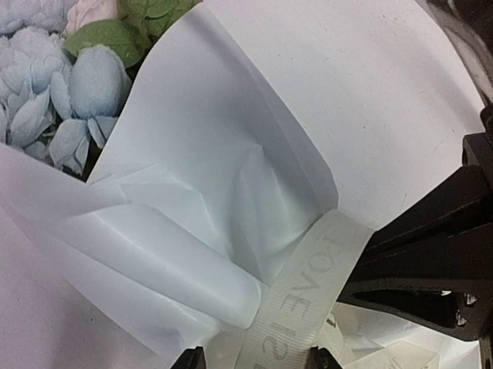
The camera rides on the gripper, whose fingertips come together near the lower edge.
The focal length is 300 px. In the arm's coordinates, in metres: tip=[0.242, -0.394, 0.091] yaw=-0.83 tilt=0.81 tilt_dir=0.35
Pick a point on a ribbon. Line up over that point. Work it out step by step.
Ribbon: at (294, 329)
Going straight down, the gripper lands at: (258, 358)
Error right in the image ≈ 0.010 m
Error up in the image ≈ 0.011 m
Image right, in the arm's axes = (cos(yaw), sin(yaw)) = (cos(-0.83), sin(-0.83)) = (0.675, -0.738)
Image up, in the arm's axes = (-sin(yaw), cos(yaw)) = (0.738, 0.675)
Move = error right * image right + error up * image up = 0.010 * (0.675, -0.738) + 0.011 * (0.738, 0.675) = (0.015, 0.000) m
Target = tip + move = (0.242, -0.394) + (0.015, 0.000) = (0.257, -0.394) m
Distance to move = sqrt(0.015^2 + 0.000^2) = 0.015 m
Lined up to begin with (within 0.02 m)? 0.015 < 0.02, so yes
